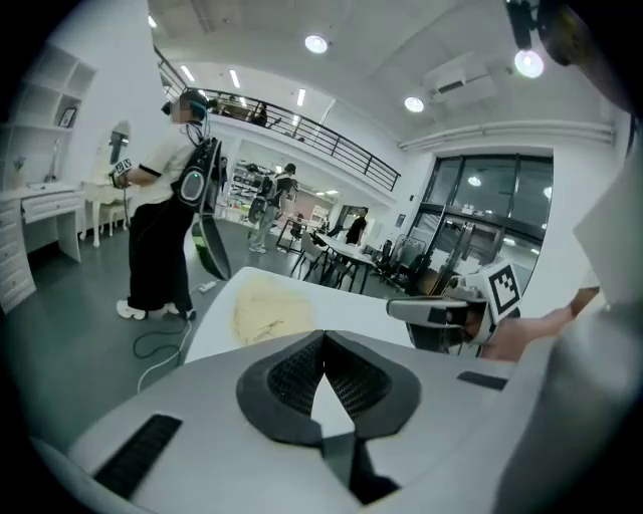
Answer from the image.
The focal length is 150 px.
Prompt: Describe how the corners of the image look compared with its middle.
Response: The corners are black, while the middle is brightly lit and visible through a wide fisheye view.

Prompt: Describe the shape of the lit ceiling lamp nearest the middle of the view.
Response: The lamp looks round, like a slightly flattened disc.

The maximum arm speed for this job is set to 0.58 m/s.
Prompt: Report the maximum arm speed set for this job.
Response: The maximum arm speed is 0.58 m/s.

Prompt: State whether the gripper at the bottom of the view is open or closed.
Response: It looks closed or nearly closed.

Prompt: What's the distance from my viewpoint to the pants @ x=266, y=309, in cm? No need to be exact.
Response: approx. 37 centimetres

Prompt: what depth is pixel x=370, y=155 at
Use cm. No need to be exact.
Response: approx. 458 centimetres

